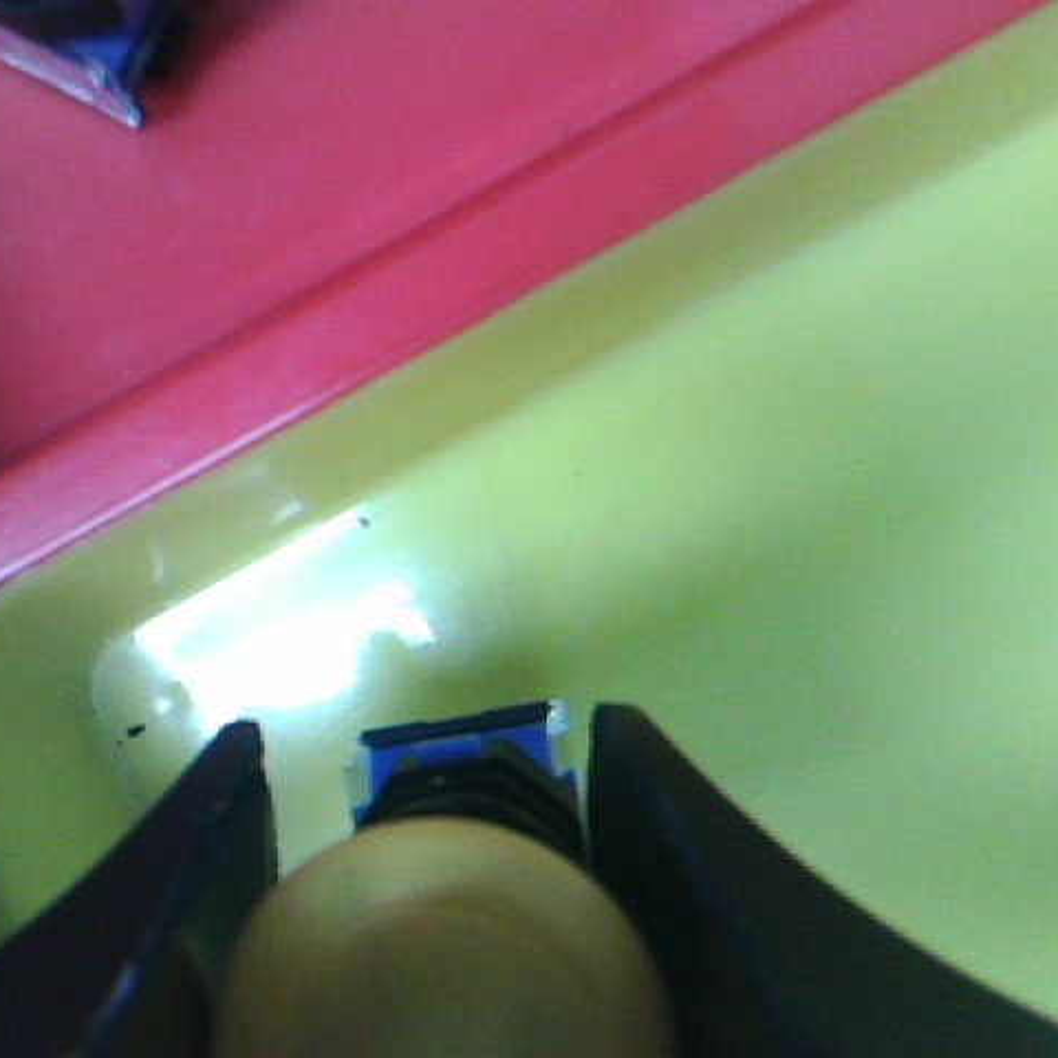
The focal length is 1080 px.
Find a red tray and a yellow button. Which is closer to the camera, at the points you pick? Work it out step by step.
Red tray: pixel (166, 289), depth ~ 18.6 cm
Yellow button: pixel (439, 951), depth ~ 8.1 cm
Depths: 8.1 < 18.6
Closer to the camera: yellow button
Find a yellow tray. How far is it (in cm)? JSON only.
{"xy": [825, 554], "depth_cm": 17.7}
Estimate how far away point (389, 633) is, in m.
0.182
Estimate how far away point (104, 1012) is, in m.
0.065
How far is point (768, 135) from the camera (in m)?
0.151
